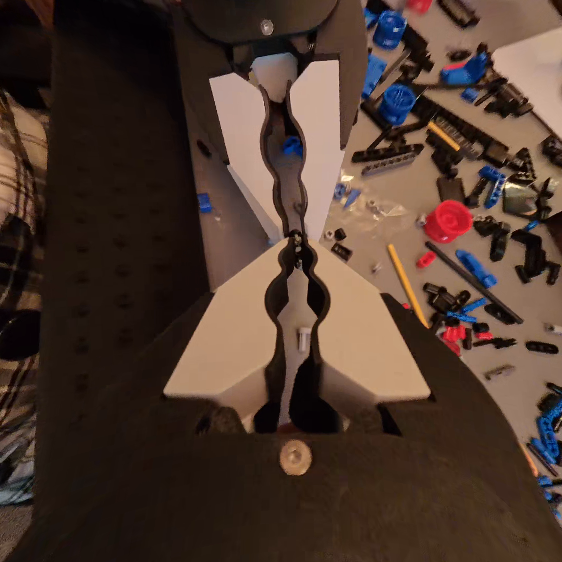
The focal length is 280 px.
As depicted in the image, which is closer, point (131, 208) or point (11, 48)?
point (131, 208)

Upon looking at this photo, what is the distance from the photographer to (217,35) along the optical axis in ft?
0.402

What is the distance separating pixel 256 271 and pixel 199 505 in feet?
0.232

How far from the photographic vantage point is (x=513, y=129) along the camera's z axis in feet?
0.875

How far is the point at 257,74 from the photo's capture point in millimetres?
146

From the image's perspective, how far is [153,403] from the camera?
6.5 cm

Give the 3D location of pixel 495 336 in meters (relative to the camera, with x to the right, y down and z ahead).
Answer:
(0.169, 0.043, 0.207)

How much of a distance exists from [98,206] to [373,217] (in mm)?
209

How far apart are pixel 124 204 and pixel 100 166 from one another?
0.037 m

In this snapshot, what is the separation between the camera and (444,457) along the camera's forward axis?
0.050 m

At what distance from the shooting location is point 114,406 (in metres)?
0.065

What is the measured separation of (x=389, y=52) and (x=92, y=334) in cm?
38.9

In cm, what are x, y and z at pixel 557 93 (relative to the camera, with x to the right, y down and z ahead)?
(31.5, -21.3, 28.0)

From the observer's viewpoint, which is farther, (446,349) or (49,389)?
(49,389)

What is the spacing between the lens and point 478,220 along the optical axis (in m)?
0.230

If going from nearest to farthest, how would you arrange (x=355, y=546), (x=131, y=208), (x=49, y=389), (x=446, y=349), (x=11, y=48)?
1. (x=355, y=546)
2. (x=446, y=349)
3. (x=49, y=389)
4. (x=131, y=208)
5. (x=11, y=48)

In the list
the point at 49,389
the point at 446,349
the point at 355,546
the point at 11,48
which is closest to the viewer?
the point at 355,546

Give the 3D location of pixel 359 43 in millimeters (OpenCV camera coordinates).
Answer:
(37, -112, 121)

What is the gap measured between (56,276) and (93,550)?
7.34 inches

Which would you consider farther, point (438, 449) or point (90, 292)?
point (90, 292)

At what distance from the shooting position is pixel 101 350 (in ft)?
0.571

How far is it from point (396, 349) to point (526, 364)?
20.7 centimetres

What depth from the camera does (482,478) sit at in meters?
0.050
